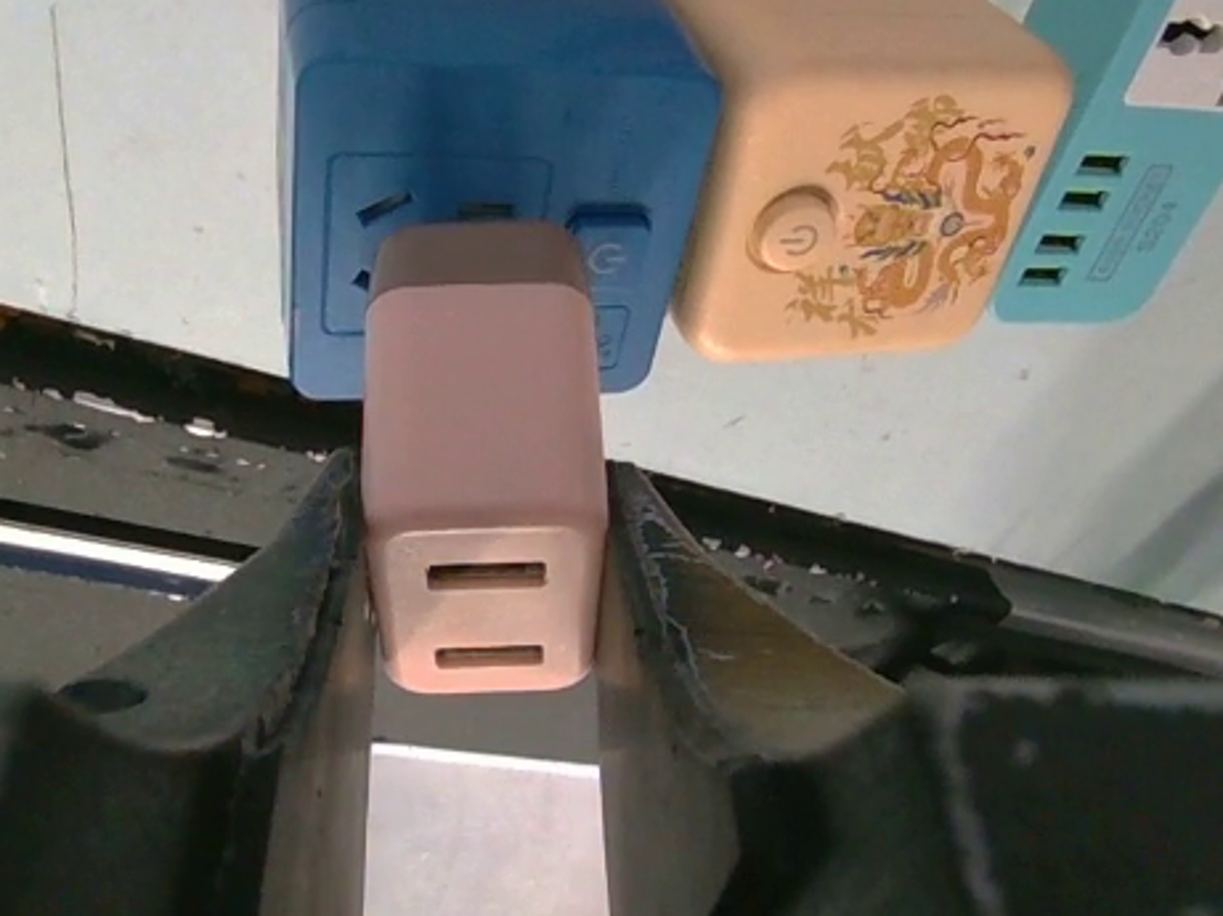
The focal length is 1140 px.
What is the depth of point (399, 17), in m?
0.16
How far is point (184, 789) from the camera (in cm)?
4.9
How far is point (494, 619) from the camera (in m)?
0.12
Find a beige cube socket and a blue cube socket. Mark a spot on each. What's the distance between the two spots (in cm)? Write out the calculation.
Beige cube socket: at (898, 96), depth ~ 16.5 cm
Blue cube socket: at (500, 83), depth ~ 15.1 cm
Difference in the image plane ~ 5.7 cm
Depth difference = 16.5 - 15.1 = 1.4 cm
Total distance = sqrt(difference in the image plane**2 + depth difference**2) = sqrt(5.7**2 + 1.4**2) = 5.9 cm
